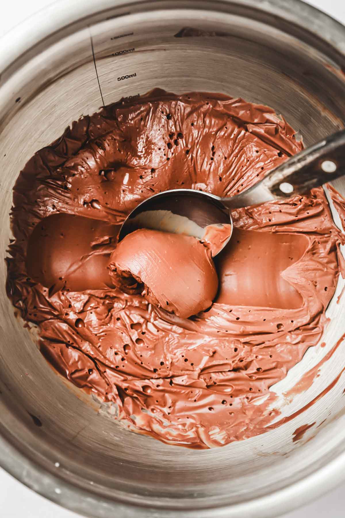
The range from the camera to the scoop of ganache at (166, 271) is 23.9 cm.
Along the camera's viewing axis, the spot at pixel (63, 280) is 25.0 cm out.
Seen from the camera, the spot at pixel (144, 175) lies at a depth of 25.4 cm.
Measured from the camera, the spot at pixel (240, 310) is 25.5 cm away.
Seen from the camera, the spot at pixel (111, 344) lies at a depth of 24.8 cm.
